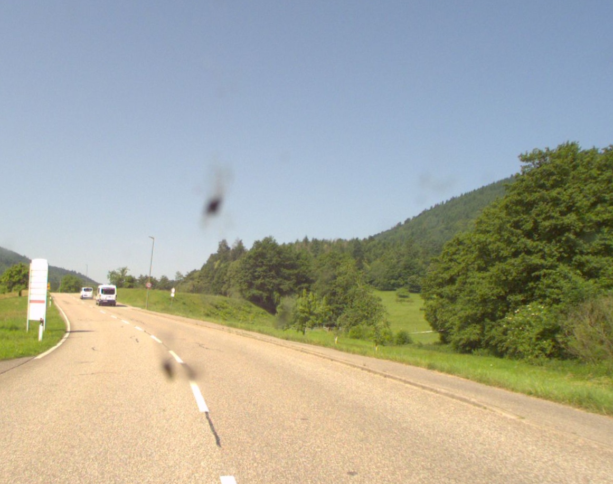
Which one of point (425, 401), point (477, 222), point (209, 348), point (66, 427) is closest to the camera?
point (66, 427)

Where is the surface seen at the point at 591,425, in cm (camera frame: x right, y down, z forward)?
(336, 229, 714)

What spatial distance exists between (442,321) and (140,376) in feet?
191

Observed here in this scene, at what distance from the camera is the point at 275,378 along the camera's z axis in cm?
1034

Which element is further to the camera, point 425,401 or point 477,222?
point 477,222

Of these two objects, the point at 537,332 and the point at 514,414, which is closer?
the point at 514,414

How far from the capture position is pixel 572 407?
858 cm

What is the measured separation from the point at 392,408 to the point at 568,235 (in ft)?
154

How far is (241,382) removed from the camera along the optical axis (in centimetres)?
965

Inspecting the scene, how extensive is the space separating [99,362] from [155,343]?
17.4 feet

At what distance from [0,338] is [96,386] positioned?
10778 millimetres

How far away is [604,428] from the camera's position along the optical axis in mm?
6967

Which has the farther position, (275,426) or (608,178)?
(608,178)

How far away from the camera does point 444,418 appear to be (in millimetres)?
7135

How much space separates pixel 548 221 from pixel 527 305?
285 inches

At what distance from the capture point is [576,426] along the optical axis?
23.0 feet

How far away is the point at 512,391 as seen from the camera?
32.2ft

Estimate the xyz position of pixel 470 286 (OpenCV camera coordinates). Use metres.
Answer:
(17.89, 5.43, 65.67)

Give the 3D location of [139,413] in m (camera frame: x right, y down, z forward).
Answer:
(-2.40, 2.40, 6.79)

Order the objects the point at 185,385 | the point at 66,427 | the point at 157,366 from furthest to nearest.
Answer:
the point at 157,366 → the point at 185,385 → the point at 66,427

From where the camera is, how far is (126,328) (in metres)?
25.3

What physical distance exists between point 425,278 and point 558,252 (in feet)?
70.6

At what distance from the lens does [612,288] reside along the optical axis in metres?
47.7
